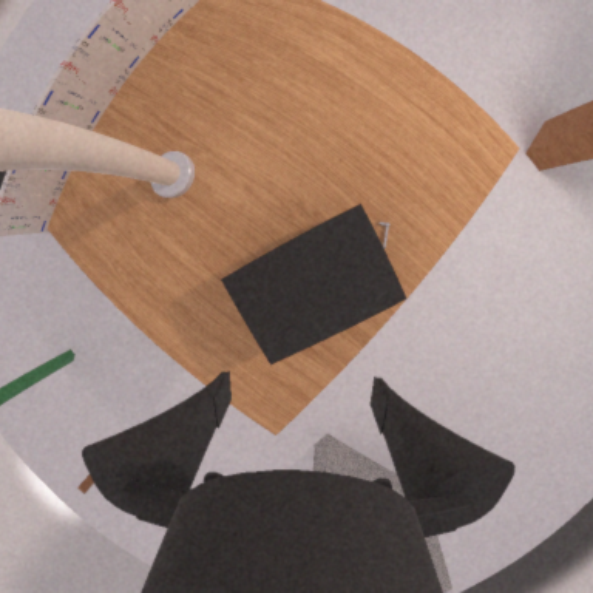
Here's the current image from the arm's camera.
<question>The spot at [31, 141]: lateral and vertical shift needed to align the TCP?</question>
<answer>7.9 inches left and 6.1 inches up should do it.</answer>
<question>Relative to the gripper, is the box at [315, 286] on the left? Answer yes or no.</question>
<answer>No</answer>
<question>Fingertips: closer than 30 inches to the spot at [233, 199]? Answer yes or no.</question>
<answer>Yes</answer>
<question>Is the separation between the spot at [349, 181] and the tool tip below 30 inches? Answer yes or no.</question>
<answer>Yes</answer>
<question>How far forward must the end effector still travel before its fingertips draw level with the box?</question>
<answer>About 11.3 inches along the axis.</answer>
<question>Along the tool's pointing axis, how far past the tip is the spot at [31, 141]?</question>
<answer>Roughly 1.1 inches ahead of the tips.</answer>
